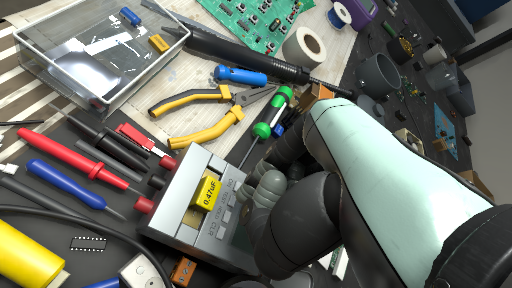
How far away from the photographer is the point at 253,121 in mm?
307

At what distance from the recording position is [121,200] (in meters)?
0.203

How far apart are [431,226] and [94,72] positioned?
245 mm

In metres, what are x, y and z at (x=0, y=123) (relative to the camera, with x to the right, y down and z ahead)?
(-0.170, -0.014, 0.173)

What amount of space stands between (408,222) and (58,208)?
20.6 cm

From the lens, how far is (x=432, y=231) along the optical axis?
6.4 cm

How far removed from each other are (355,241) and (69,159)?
194 mm

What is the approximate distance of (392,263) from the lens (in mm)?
67

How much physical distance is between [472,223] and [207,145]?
22.5cm

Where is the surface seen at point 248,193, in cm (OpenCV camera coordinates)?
(-0.5, 3.5, 18.4)

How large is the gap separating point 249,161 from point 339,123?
7.01 inches

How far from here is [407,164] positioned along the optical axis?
0.081 metres

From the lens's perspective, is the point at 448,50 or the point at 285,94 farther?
the point at 448,50

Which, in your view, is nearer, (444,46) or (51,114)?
(51,114)

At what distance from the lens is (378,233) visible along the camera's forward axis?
0.072 meters

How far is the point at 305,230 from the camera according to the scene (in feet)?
0.321

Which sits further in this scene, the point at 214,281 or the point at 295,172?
the point at 214,281

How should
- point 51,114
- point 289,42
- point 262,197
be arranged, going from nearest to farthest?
point 262,197 → point 51,114 → point 289,42

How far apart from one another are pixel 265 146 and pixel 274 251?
0.650 ft

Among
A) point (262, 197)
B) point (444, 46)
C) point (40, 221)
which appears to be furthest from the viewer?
point (444, 46)

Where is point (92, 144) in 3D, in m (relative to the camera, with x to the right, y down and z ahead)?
(-0.124, 0.000, 0.198)

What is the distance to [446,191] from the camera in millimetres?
71

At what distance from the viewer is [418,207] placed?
0.069 meters
